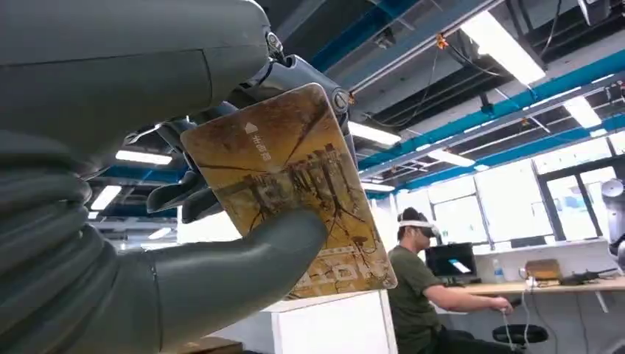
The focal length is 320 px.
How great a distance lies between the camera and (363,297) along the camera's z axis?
47.9cm
